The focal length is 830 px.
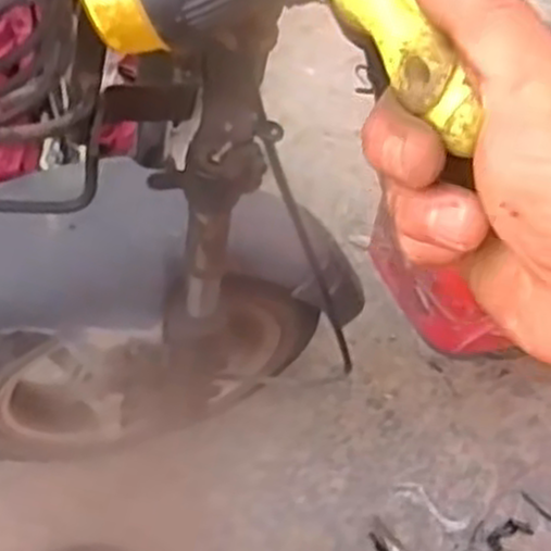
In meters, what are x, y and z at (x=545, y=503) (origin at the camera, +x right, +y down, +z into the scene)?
(0.317, 0.270, 0.928)

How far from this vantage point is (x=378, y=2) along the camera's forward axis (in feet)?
0.859

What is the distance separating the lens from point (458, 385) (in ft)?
3.298

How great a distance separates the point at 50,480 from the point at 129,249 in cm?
45.3

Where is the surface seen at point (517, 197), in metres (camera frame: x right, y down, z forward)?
(0.066, -0.021, 0.222)

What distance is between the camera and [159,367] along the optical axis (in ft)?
2.414

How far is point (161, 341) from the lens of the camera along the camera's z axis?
2.222 feet

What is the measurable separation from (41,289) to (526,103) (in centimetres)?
48.5

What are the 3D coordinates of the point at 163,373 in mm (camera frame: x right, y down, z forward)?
(-95, 87, 739)

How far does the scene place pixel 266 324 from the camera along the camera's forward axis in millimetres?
832

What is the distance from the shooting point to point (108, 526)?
967 millimetres

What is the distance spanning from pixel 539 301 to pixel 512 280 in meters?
0.013

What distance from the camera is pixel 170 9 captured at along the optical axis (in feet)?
1.002

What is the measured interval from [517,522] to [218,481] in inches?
13.79

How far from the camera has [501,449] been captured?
961 millimetres

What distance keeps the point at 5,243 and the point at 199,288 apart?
13.8cm

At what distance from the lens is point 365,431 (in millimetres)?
981
